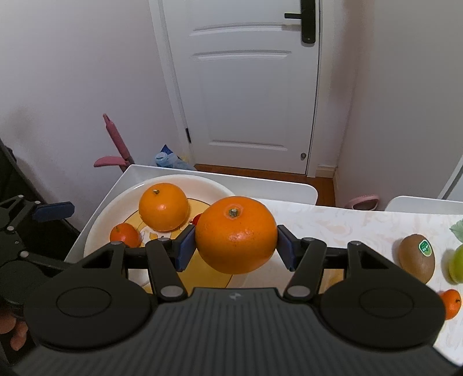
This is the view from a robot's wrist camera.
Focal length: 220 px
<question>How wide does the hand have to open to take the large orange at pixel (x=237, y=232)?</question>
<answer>48 millimetres</answer>
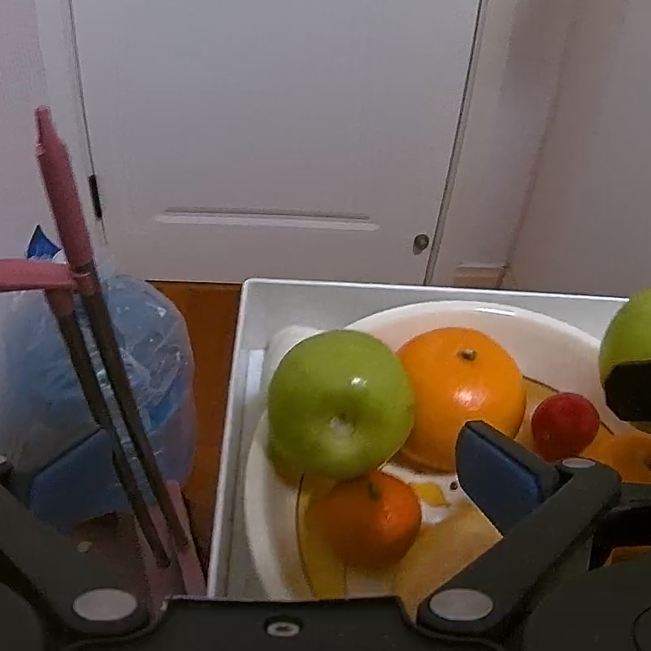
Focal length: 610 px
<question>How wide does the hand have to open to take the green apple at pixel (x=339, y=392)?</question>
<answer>48 millimetres</answer>
